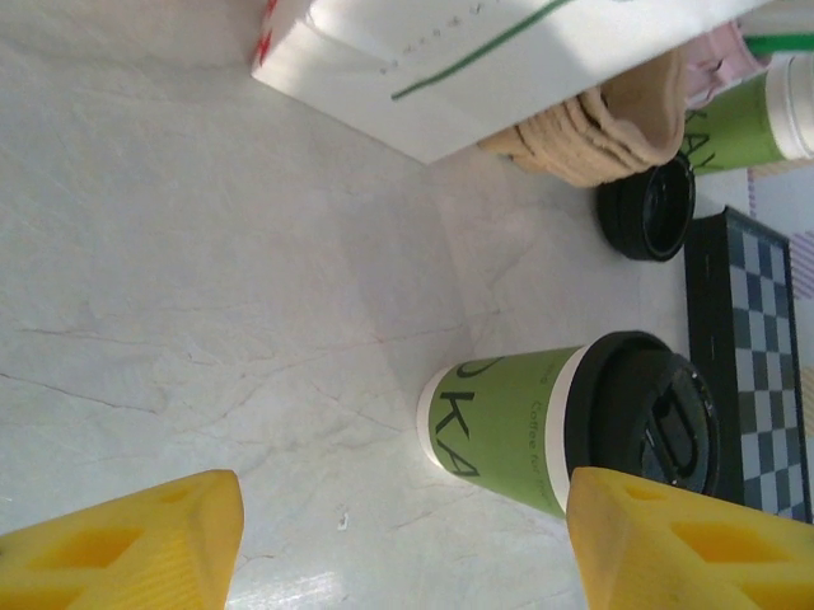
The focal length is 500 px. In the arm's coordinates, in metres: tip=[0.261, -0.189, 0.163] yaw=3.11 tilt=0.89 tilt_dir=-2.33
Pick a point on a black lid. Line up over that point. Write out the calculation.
Black lid: pixel (640, 416)
Where the gripper would land: (177, 439)
Offset right in the image ≈ 0.120 m
Offset up in the image ≈ 0.010 m
Image right, in the arm's axes = (cos(yaw), sin(yaw)) = (cos(3.11), sin(3.11)) = (-1.000, 0.032)
Image up, in the arm's axes = (-sin(yaw), cos(yaw)) = (-0.032, -1.000)
Move = offset right × image right + offset up × image up = 0.120 × (-1.000, 0.032) + 0.010 × (-0.032, -1.000) = (-0.120, -0.006) m
Goal = tip + move = (0.261, -0.189) + (-0.120, -0.006) = (0.141, -0.195) m
Length of the move = √((-0.120)² + (-0.006)²) = 0.120 m
Already lined up (within 0.02 m)? 0.120 ≥ 0.02, so no
